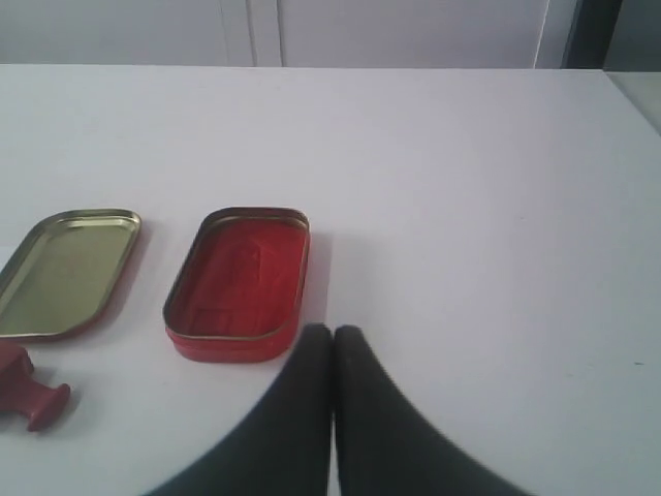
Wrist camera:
1. how far the point at (381, 453) from the ink tin at (241, 284)
Measure in centimetres. Digits only.
30.3
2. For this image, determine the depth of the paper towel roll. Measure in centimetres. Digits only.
no paper towel roll visible
